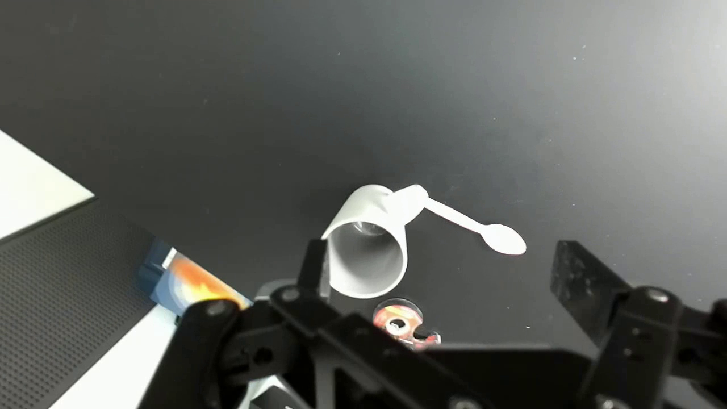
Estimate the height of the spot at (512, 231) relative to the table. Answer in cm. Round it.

0 cm

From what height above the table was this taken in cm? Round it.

47 cm

